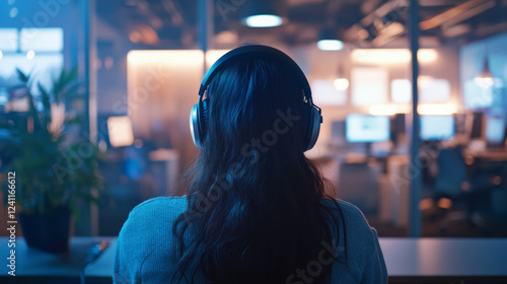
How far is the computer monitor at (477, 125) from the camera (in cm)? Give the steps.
Endpoints: (478, 111), (475, 138)
Actual size ≈ 31.6 cm
Apparent size = √((478 − 475)² + (138 − 111)²) = 27 px
Focal length ≈ 410 px
Depth = focal length × actual size ÷ apparent size = 410 × 31.6 ÷ 27 = 479.9 cm
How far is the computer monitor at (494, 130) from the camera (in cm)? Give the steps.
Endpoints: (495, 116), (495, 144)
Actual size ≈ 31.8 cm
Apparent size = 144 − 116 = 28 px
Depth = focal length × actual size ÷ apparent size = 410 × 31.8 ÷ 28 = 465.6 cm
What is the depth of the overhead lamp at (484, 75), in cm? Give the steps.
Endpoints: (487, 58), (474, 82)
Actual size ≈ 30.4 cm
Apparent size = √((487 − 474)² + (82 − 58)²) = 27 px
Depth = focal length × actual size ÷ apparent size = 410 × 30.4 ÷ 27 = 461.6 cm
